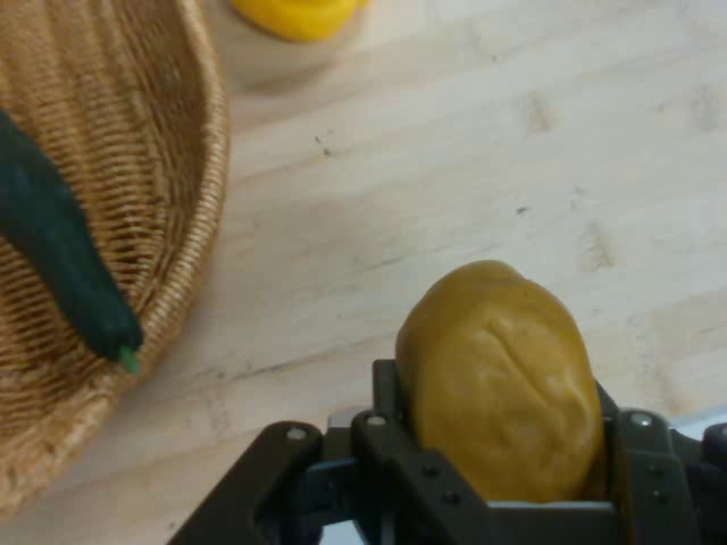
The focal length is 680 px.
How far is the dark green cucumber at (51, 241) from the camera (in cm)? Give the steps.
True size ≈ 2.7 cm
Opposite edges: (26, 258), (85, 219)
Size in pixels = sqrt((85 - 26)^2 + (258 - 219)^2) = 71 px
Depth = focal length * true size / size in pixels = 680 * 2.7 / 71 = 25.9 cm
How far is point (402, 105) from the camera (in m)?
0.34
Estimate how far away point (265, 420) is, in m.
0.30
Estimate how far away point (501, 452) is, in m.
0.14
